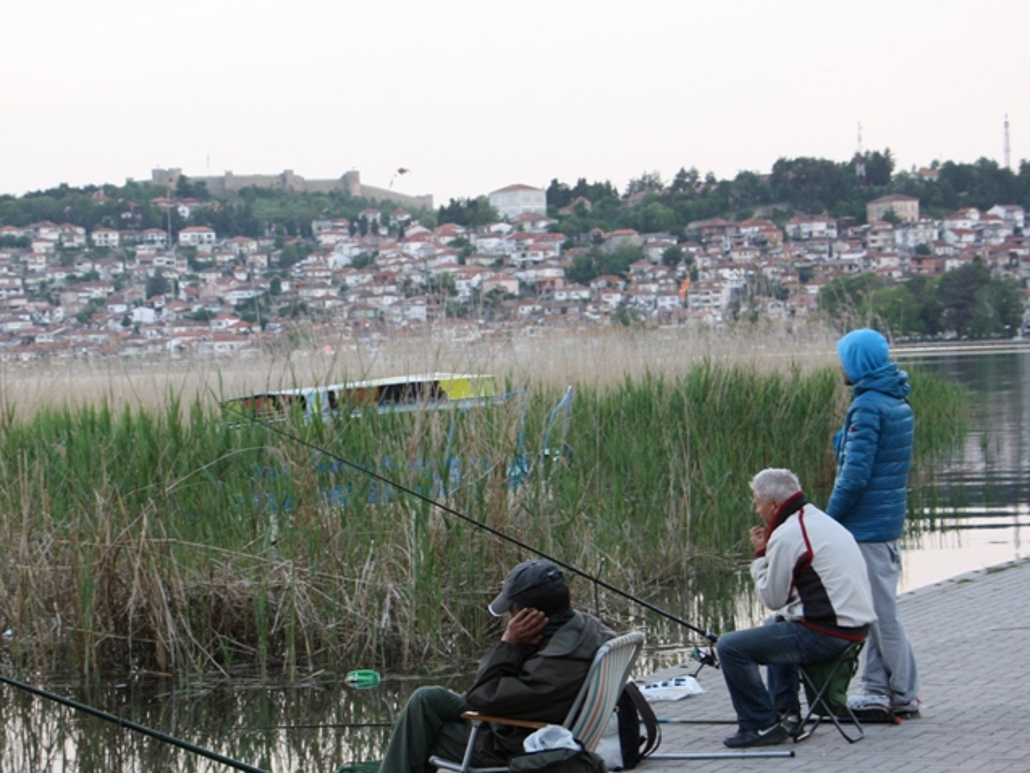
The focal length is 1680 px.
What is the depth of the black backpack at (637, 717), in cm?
734.0
